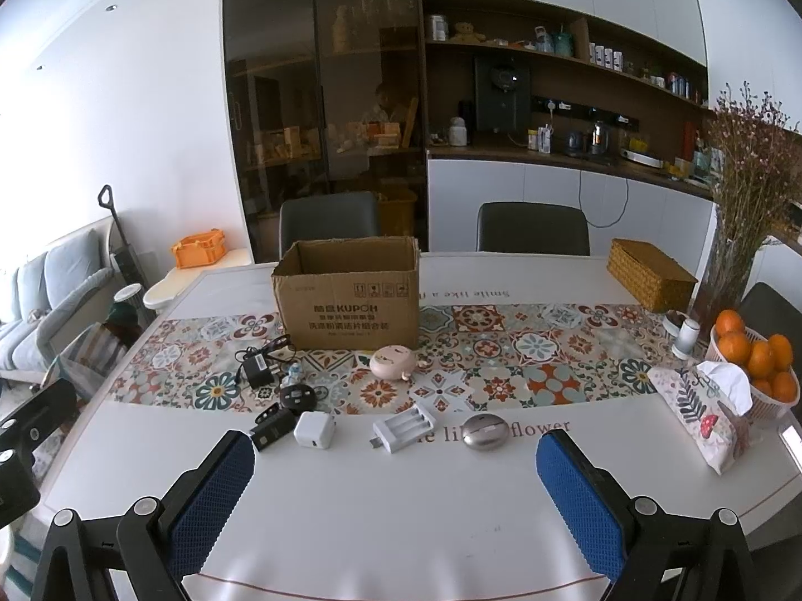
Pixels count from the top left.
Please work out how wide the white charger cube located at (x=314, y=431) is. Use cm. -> 5.0 cm
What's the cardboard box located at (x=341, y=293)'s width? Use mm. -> 232 mm
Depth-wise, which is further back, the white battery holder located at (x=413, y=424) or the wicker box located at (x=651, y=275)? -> the wicker box
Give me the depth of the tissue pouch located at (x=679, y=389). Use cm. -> 40.0 cm
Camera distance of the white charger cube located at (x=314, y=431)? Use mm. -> 420 mm
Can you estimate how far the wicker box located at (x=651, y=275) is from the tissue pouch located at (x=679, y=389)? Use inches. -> 14.3 in
